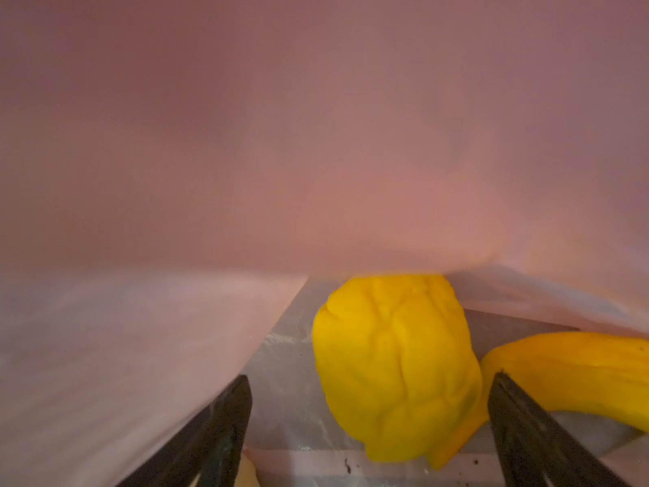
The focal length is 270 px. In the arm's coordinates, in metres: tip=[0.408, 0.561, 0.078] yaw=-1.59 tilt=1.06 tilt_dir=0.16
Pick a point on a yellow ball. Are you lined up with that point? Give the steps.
Yellow ball: pixel (394, 362)
Where the gripper would land if it went straight down: (362, 393)
Error right in the image ≈ 0.013 m
Error up in the image ≈ 0.007 m
Image right, in the arm's axes = (cos(yaw), sin(yaw)) = (cos(-1.59), sin(-1.59)) = (-0.019, -1.000)
Image up, in the arm's axes = (-sin(yaw), cos(yaw)) = (1.000, -0.019)
Move = error right × image right + error up × image up = 0.013 × (-0.019, -1.000) + 0.007 × (1.000, -0.019) = (0.007, -0.013) m
Target = tip + move = (0.408, 0.561) + (0.007, -0.013) = (0.415, 0.548) m
Length of the move = √(0.007² + (-0.013)²) = 0.015 m
Lined up (within 0.02 m)? 0.015 < 0.02, so yes
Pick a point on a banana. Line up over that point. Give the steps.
Banana: pixel (621, 376)
Where the gripper would land if it went straight down: (362, 393)
Error right in the image ≈ 0.091 m
Error up in the image ≈ 0.005 m
Image right, in the arm's axes = (cos(yaw), sin(yaw)) = (cos(-1.59), sin(-1.59)) = (-0.019, -1.000)
Image up, in the arm's axes = (-sin(yaw), cos(yaw)) = (1.000, -0.019)
Move = error right × image right + error up × image up = 0.091 × (-0.019, -1.000) + 0.005 × (1.000, -0.019) = (0.003, -0.091) m
Target = tip + move = (0.408, 0.561) + (0.003, -0.091) = (0.411, 0.470) m
Length of the move = √(0.003² + (-0.091)²) = 0.091 m
Lined up already (within 0.02 m)? 0.091 ≥ 0.02, so no
